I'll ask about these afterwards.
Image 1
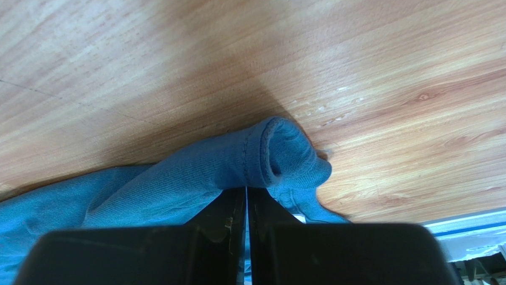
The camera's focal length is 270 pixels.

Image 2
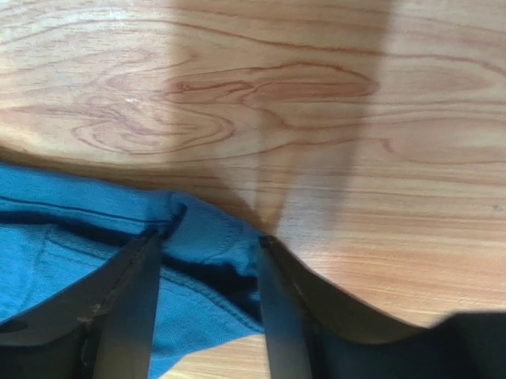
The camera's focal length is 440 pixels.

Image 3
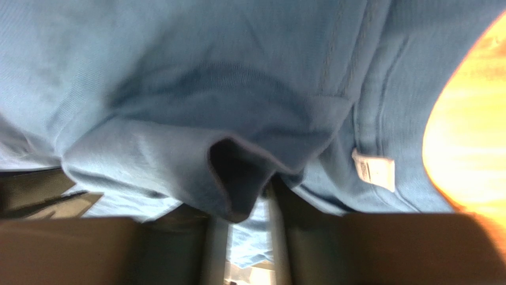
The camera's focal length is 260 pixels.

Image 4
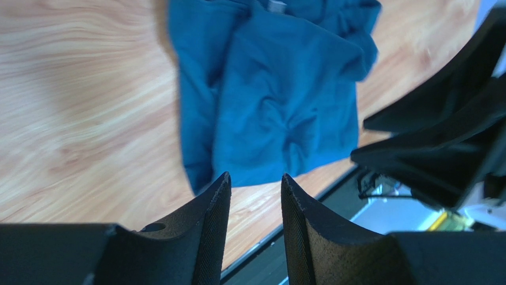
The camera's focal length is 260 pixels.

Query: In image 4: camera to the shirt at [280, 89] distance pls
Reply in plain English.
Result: About 26.1 cm from the camera.
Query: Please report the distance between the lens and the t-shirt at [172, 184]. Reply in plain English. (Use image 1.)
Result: Approximately 11.7 cm.
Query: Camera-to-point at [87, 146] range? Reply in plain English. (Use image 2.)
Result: Roughly 12.7 cm from the viewpoint.
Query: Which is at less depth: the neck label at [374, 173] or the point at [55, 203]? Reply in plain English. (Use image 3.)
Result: The neck label at [374, 173] sits closer.
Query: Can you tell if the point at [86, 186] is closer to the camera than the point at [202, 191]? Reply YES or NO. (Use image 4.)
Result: YES
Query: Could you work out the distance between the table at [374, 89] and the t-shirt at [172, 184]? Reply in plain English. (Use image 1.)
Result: Estimated: 9.1 cm.
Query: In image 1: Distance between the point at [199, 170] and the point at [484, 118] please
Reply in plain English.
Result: ~13.7 cm
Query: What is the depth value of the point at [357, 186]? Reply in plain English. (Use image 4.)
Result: Its depth is about 51.1 cm.
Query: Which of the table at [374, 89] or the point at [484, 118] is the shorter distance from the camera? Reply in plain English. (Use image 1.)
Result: The table at [374, 89] is closest.
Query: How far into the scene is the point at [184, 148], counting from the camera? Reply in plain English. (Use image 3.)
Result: Maybe 9.3 cm.
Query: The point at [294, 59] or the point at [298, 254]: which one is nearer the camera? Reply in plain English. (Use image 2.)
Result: The point at [294, 59].
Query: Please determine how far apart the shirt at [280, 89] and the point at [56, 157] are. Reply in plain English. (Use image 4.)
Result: approx 20.8 cm
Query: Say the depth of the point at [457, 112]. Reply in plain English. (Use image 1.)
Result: Roughly 12.4 cm from the viewpoint.
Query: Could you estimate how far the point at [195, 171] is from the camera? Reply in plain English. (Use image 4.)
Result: 27.4 cm or so.
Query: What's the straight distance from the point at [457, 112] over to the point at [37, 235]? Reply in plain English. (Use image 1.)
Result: approx 23.9 cm
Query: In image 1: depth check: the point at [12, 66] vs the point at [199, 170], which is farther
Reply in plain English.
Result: The point at [199, 170], by depth.
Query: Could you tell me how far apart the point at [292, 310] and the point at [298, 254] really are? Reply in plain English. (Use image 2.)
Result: Around 7.4 cm, point to point.
